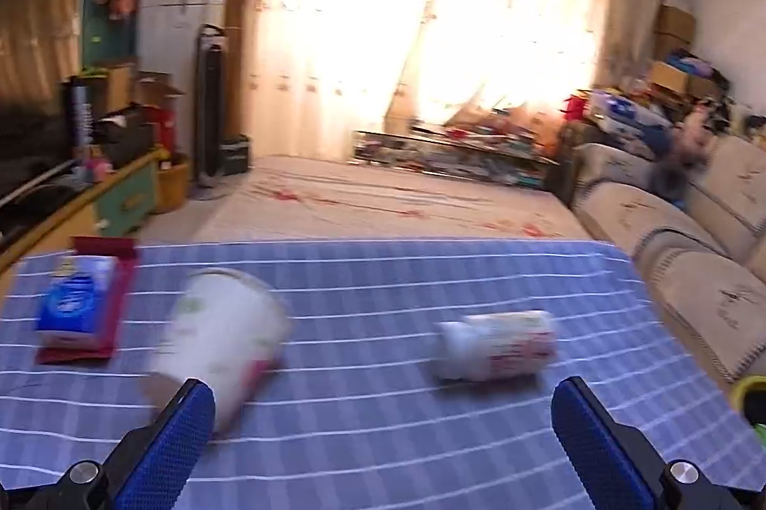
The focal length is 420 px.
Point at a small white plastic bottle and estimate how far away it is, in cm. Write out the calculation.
Pixel: (497, 343)
Edges: (490, 313), (496, 380)
Size in pixels = √((496 − 490)² + (380 − 313)²) = 67 px
Physical size ≈ 4.5 cm
Depth = focal length × physical size ÷ size in pixels = 420 × 4.5 ÷ 67 = 28.2 cm
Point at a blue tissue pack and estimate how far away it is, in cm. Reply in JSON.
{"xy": [76, 301], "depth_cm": 23.4}
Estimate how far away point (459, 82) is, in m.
2.475
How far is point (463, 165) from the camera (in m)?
2.425
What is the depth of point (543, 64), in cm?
236.8
